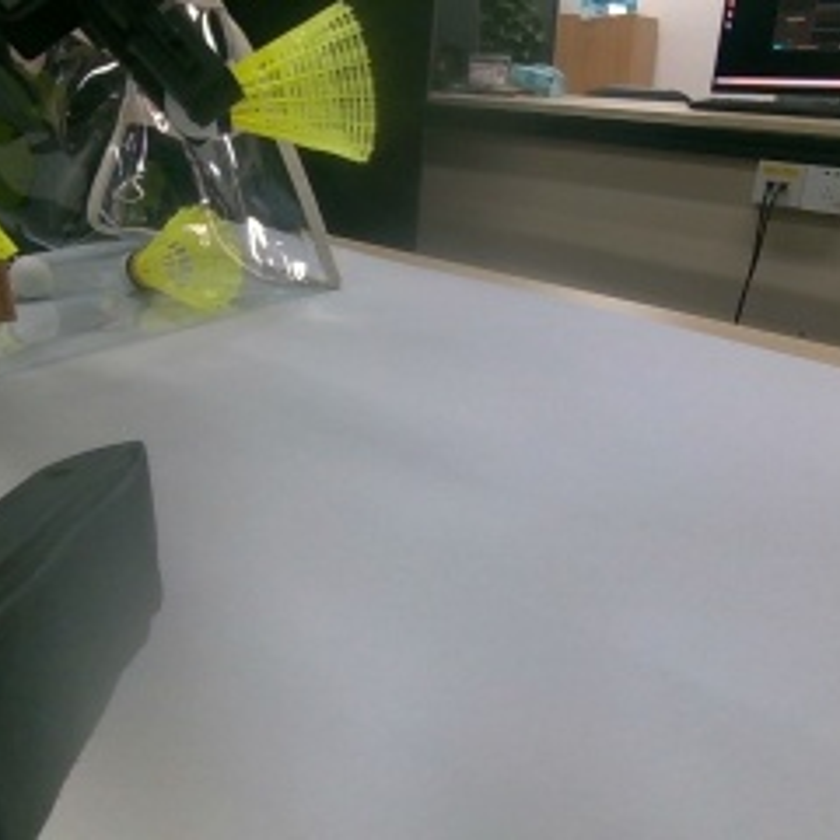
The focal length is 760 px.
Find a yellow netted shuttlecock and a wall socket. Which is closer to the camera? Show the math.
Yellow netted shuttlecock: pixel (302, 78), depth ≈ 30.3 cm
Wall socket: pixel (820, 183), depth ≈ 135.2 cm
Depths: 30.3 < 135.2
Closer to the camera: yellow netted shuttlecock
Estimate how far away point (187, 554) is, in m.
0.248
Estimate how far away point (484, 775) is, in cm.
17.4
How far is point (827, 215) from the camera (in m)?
1.362
